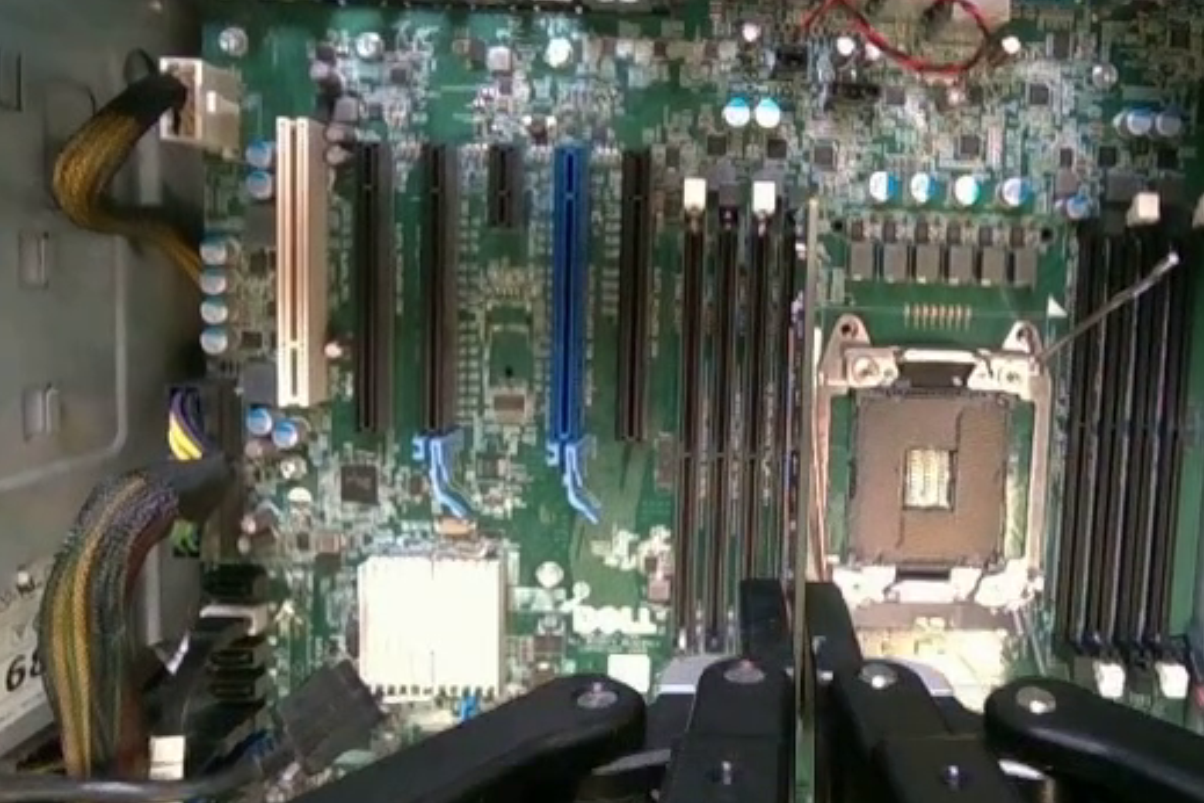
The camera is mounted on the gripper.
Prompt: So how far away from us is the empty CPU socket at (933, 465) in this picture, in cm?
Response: ~29.3 cm.

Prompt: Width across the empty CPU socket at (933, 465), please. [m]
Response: ~0.048 m.

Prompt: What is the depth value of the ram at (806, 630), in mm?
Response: ~137 mm.

